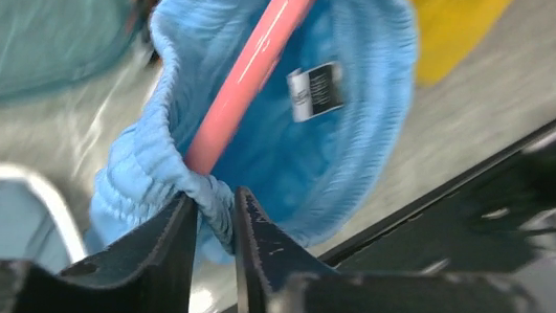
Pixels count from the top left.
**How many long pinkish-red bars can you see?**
Just one.

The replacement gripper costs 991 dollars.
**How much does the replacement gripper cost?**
The replacement gripper costs 991 dollars.

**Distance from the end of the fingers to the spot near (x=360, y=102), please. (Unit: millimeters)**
Estimated at 129 millimetres.

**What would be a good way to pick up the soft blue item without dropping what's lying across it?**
Grip a fold of its gathered edge gently and lift slowly, keeping it level so the reddish bar doesn't slide off.

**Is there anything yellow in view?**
Yes, there is something yellow near the top right.

